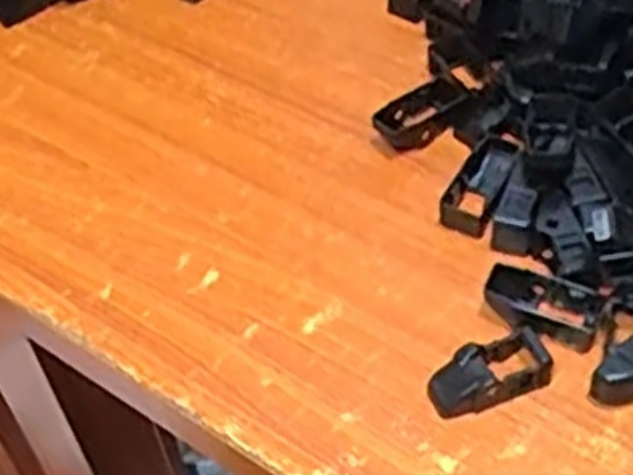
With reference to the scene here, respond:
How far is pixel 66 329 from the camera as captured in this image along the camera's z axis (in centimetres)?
48.4

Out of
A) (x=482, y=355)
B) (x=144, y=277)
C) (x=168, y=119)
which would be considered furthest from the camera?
(x=168, y=119)

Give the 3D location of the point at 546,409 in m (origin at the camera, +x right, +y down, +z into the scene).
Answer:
(0.095, 0.071, 0.436)

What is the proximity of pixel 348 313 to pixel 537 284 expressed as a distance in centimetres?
8.4

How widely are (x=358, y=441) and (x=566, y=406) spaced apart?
0.286ft

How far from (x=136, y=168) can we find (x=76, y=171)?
0.031 metres

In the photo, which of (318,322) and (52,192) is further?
(52,192)

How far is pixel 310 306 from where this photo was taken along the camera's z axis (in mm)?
482

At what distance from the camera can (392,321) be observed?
1.555 ft

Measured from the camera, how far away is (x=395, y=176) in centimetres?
53.5

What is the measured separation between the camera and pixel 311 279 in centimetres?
49.3

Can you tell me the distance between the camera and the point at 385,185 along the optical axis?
0.531 metres

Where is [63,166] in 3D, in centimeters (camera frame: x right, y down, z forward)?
(-13.1, -3.7, 54.8)

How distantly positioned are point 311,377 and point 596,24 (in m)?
0.218

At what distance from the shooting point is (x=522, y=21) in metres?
0.543

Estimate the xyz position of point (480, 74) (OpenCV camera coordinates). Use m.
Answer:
(0.088, -0.087, 0.574)

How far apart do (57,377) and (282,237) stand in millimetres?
257

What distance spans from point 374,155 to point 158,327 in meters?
0.146

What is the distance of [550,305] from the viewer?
1.529 feet

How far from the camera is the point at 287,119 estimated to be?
0.567 meters

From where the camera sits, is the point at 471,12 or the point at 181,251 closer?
the point at 181,251

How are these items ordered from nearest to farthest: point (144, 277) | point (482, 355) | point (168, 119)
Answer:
point (482, 355) → point (144, 277) → point (168, 119)
